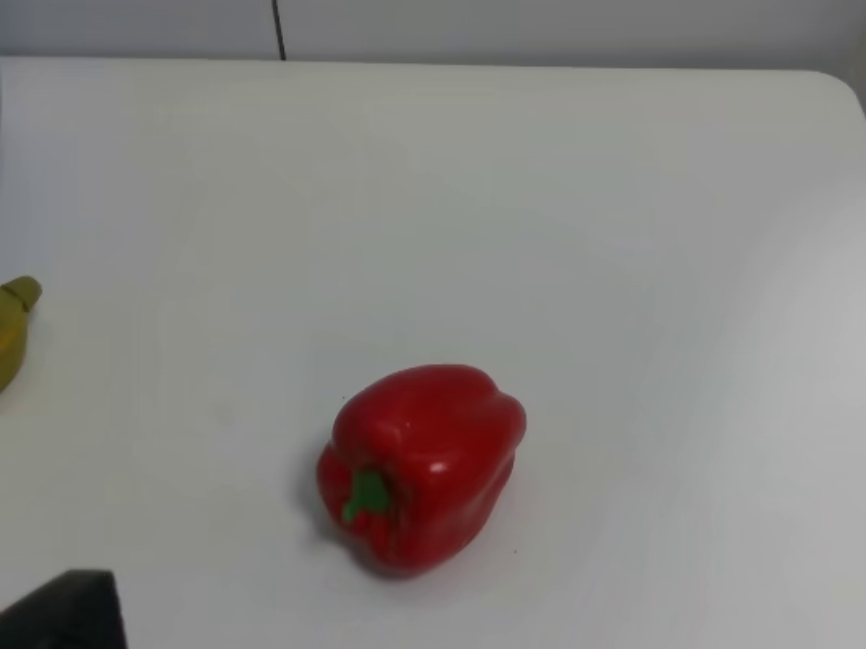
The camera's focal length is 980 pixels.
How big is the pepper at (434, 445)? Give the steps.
Actual size ≈ 8.9 cm
Endpoints: (346, 534), (494, 386)
Size in the image = √((494 - 346)² + (534 - 386)²) = 209 px
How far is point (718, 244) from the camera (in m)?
0.564
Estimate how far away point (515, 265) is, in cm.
55.1
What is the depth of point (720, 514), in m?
0.442
